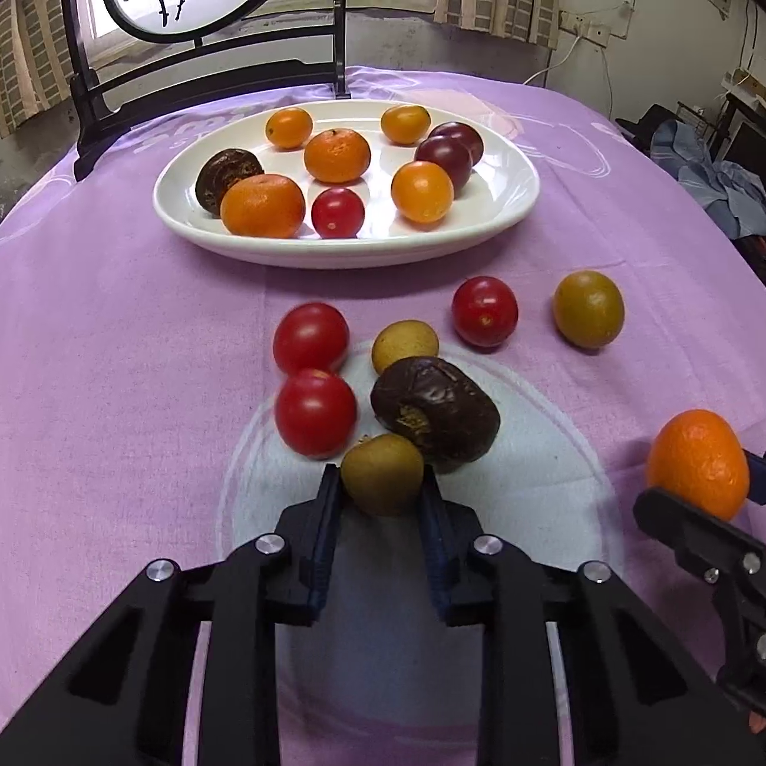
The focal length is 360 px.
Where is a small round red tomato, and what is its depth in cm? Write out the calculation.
Position in the image: (315, 405)
Edge pixels: (298, 452), (331, 373)
Apparent size = √((331 - 298)² + (452 - 373)²) = 86 px
Actual size ≈ 2.9 cm
Depth = focal length × actual size / apparent size = 360 × 2.9 / 86 = 12.1 cm
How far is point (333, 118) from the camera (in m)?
0.264
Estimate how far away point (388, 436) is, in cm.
11.3
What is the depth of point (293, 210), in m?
0.160
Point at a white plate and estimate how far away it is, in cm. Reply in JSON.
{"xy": [501, 190], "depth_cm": 21.0}
